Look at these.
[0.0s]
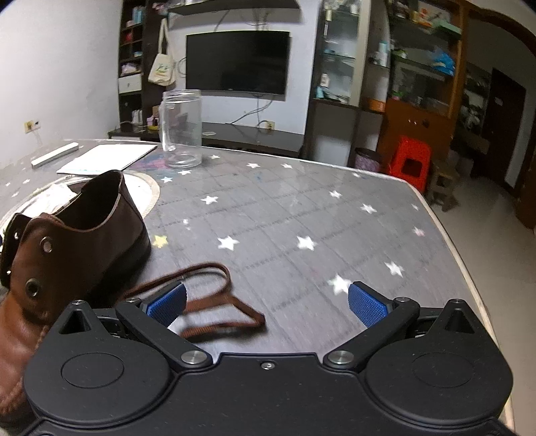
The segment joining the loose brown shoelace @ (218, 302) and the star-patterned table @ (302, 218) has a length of sixteen centimetres.
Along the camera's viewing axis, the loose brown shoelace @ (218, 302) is twenty centimetres out.
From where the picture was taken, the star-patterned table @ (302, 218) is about thirty-two centimetres away.
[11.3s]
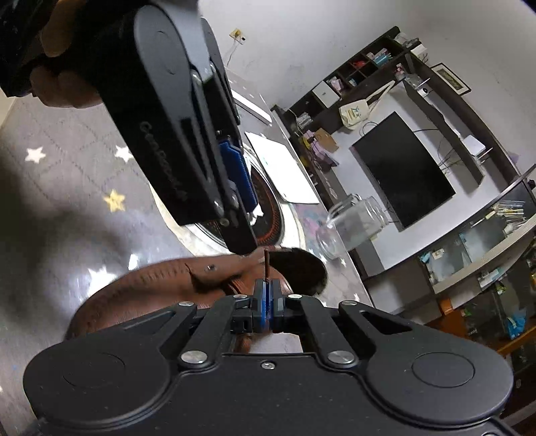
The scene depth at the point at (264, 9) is one hundred fifty-two centimetres.
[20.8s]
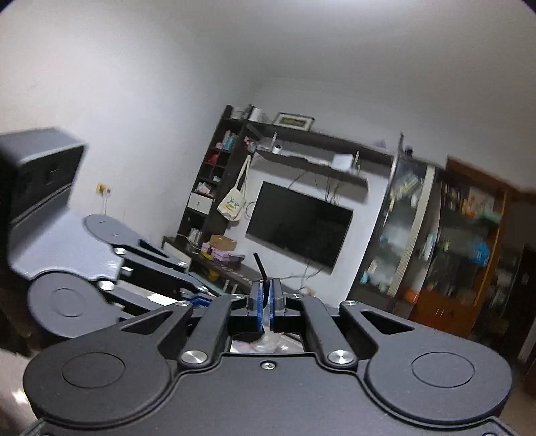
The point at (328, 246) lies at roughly two hundred forty-four centimetres from the camera.
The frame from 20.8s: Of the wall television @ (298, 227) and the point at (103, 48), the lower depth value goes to the point at (103, 48).
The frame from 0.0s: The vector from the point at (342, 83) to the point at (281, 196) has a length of one hundred seventy-four centimetres.
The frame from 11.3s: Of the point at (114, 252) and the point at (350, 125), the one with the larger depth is the point at (350, 125).
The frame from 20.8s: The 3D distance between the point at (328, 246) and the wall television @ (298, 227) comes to thirty-eight centimetres.
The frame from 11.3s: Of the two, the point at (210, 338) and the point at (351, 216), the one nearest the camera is the point at (210, 338).
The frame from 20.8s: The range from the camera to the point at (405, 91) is two hundred fifteen centimetres.
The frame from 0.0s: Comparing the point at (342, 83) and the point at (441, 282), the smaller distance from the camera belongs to the point at (441, 282).
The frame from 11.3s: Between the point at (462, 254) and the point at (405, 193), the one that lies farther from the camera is the point at (405, 193).
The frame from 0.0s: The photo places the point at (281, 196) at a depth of thirty-six centimetres.
